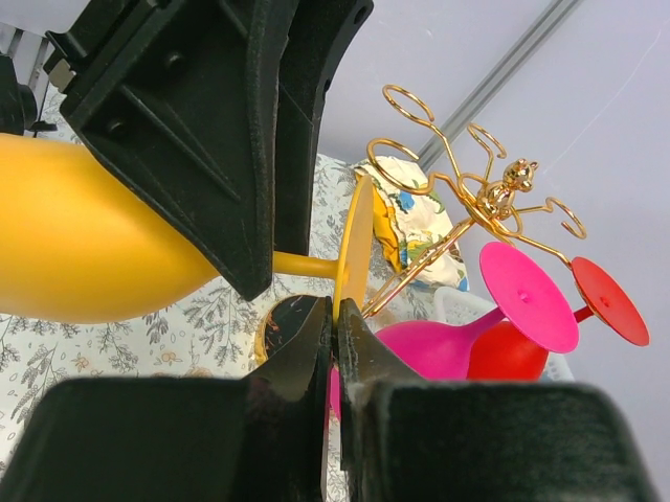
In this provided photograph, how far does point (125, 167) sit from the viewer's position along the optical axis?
0.437 ft

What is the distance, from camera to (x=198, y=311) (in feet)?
1.521

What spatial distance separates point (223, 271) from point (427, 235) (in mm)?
655

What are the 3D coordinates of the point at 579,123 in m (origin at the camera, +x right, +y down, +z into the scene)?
(0.407, -0.223, 0.687)

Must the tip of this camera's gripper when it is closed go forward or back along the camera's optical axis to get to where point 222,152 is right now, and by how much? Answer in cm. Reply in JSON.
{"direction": "back", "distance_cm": 1.8}

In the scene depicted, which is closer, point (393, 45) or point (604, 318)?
point (604, 318)

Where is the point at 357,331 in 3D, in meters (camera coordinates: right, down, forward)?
(0.005, 0.020, 0.109)

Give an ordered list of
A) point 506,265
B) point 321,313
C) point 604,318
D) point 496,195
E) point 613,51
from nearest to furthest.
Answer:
point 321,313, point 506,265, point 604,318, point 496,195, point 613,51

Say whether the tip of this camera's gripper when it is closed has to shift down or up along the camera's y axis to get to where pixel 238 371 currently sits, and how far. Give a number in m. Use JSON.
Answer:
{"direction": "down", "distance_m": 0.108}

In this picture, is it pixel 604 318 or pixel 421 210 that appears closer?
pixel 604 318

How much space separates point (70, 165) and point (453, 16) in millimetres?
744

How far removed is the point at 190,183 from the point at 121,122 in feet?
0.091

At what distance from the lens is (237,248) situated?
139mm

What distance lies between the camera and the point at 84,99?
0.398 feet

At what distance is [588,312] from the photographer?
0.301 metres

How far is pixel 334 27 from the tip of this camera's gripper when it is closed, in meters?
0.106

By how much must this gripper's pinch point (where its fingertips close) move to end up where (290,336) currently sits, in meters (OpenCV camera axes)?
(-0.056, 0.077, 0.337)

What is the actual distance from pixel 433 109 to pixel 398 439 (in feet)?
3.015

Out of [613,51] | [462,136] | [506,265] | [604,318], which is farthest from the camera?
[462,136]

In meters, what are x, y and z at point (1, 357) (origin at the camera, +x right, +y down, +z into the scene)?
(-0.282, 0.085, 0.339)

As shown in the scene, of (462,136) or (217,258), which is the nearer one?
(217,258)

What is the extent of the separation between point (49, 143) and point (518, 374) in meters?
0.339

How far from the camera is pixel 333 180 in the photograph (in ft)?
2.566

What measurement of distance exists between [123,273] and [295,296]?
0.382 meters

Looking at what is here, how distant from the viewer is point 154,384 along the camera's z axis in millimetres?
34

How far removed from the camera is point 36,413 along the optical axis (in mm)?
34

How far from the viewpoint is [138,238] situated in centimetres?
14.8
